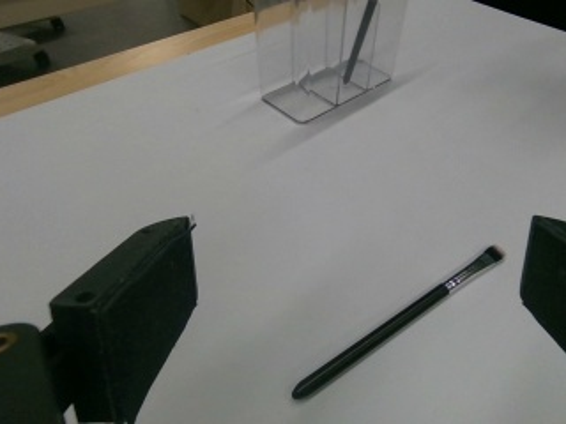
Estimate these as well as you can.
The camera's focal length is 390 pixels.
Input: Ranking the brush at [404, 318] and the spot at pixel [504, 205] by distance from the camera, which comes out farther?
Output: spot at pixel [504, 205]
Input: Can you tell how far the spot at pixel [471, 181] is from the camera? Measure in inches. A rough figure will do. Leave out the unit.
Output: 11
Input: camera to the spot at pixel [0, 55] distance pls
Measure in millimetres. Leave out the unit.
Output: 1551
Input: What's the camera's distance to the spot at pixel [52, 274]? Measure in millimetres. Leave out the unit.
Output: 235
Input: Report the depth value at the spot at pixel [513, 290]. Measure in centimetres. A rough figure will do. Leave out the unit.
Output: 21
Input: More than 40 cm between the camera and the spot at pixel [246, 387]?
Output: No
